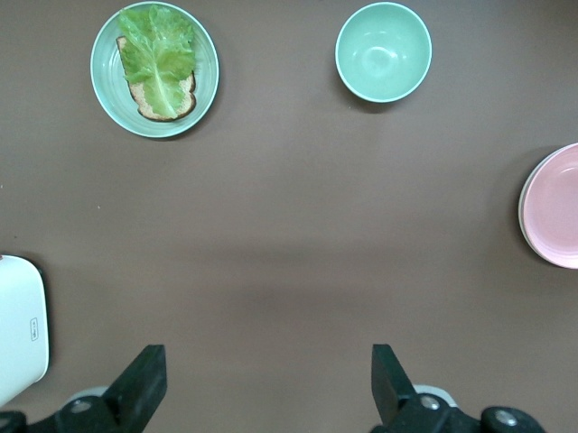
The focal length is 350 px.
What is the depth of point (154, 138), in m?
0.569
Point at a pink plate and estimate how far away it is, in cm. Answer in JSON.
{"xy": [556, 207], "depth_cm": 55.2}
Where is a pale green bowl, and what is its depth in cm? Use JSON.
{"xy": [385, 52], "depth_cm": 52.7}
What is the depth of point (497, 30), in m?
0.526
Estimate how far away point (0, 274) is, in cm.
53.0
